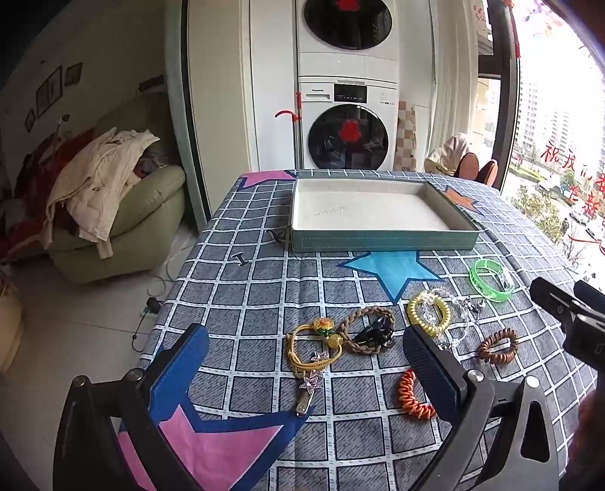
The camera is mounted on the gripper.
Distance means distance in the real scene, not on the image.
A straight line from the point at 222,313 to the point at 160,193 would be 82.1 cm long.
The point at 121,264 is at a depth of 88.4 cm.
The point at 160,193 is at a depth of 79.8 cm.
